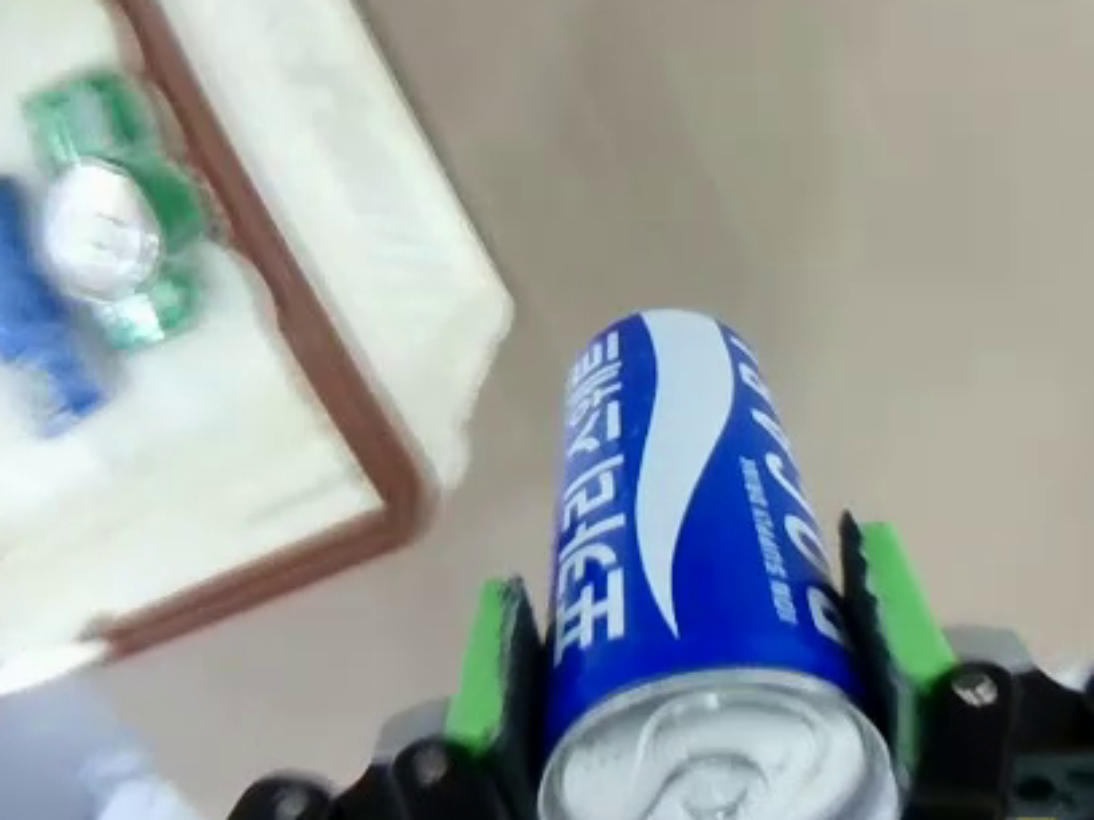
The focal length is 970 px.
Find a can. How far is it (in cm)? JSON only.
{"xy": [716, 764], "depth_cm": 11.6}
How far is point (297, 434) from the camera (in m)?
0.447
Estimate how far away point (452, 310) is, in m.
0.401
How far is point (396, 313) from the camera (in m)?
0.307
